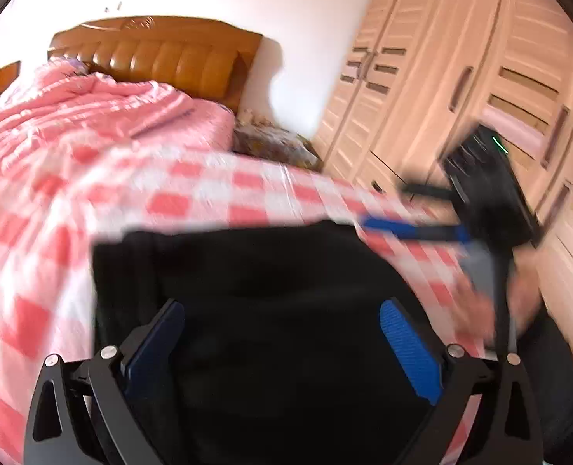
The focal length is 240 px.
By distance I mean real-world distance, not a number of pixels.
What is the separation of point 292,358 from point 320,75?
71.45 inches

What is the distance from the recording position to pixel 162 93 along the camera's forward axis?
0.952 meters

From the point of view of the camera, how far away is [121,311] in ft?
0.402

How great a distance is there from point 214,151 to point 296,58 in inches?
55.02

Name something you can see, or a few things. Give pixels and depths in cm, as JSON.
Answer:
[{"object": "black pants", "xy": [252, 286], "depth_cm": 17.8}, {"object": "pink checked bedspread", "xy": [190, 196], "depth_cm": 33.0}]

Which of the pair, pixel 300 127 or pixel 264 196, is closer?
pixel 264 196

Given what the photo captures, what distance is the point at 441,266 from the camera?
43.2 centimetres

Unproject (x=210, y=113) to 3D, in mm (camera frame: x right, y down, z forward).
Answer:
(-398, -629, 1107)

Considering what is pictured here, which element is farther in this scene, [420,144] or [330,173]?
[330,173]

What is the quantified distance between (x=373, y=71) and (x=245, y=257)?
1358 mm

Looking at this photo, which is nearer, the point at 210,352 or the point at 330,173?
the point at 210,352

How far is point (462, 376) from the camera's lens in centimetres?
4.8

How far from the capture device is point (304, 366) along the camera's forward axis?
0.146 meters

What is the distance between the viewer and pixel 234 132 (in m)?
1.304

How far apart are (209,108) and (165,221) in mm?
1141

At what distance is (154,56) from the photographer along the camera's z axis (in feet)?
3.435

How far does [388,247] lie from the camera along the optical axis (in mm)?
406

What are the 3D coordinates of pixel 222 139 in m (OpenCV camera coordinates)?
(-0.269, -0.391, 0.934)
